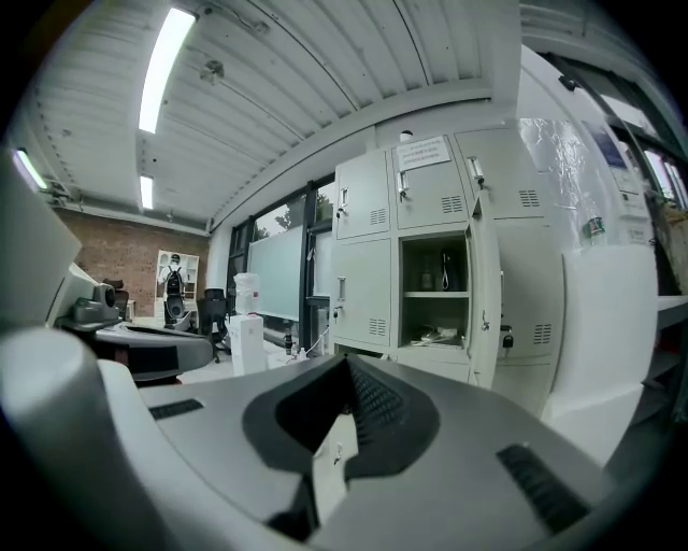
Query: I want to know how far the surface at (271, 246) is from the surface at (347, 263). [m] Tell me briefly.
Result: About 2.17 meters, straight-line.
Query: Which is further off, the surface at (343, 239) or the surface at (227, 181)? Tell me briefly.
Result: The surface at (227, 181), I'd say.
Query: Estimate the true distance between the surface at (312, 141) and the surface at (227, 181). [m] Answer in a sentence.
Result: It's about 1.76 meters.
